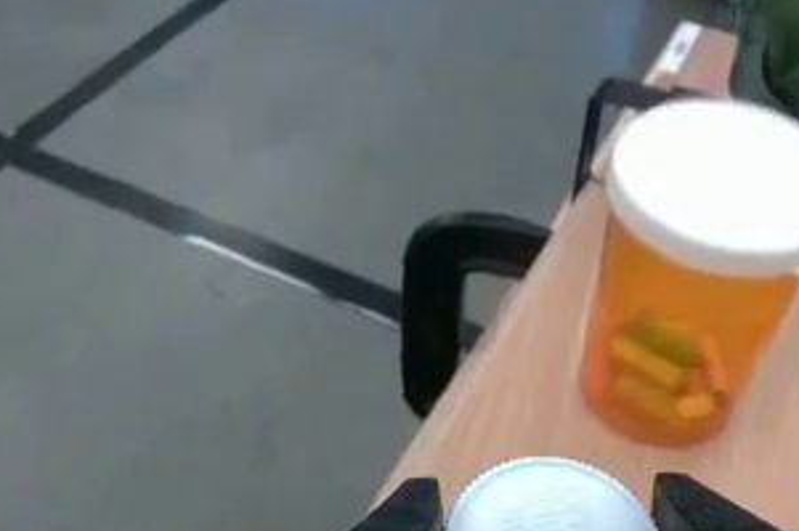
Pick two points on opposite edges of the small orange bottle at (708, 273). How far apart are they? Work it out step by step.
Real size ≈ 7.5 cm
Opposite edges: (666, 444), (751, 104)
Size in the image = √((751 − 666)² + (444 − 104)²) = 350 px
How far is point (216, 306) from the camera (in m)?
1.563
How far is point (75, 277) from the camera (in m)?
1.599
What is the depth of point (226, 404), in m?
1.427
